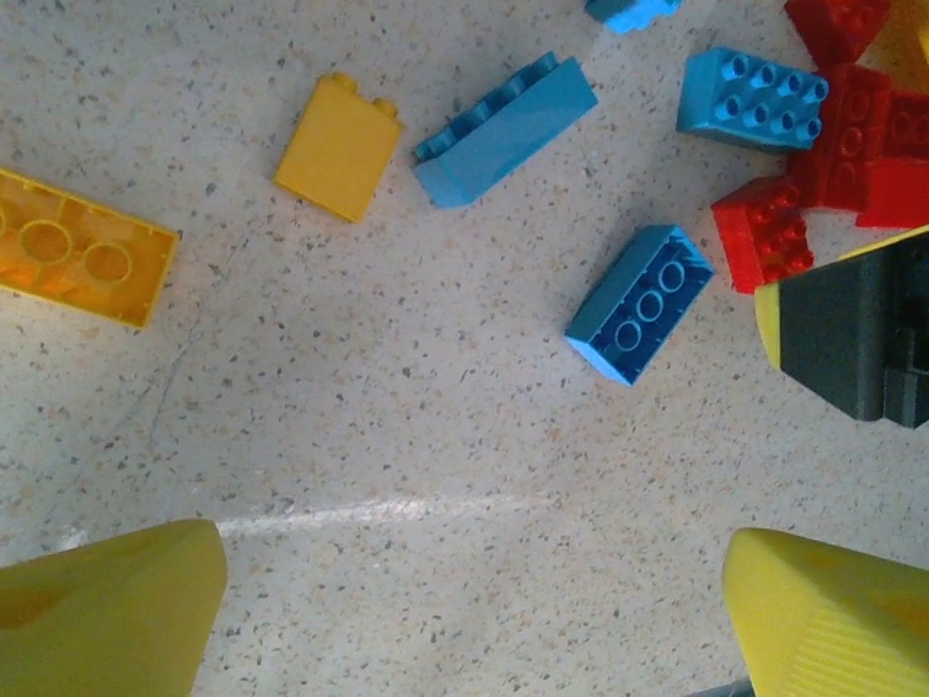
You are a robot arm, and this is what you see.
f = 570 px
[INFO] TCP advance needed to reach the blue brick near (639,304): 15 cm
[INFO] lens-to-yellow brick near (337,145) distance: 19 cm
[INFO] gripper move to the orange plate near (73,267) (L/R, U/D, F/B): 12 cm to the left, 2 cm up, 9 cm forward
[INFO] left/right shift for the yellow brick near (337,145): 5 cm to the left
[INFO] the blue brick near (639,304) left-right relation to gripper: Right
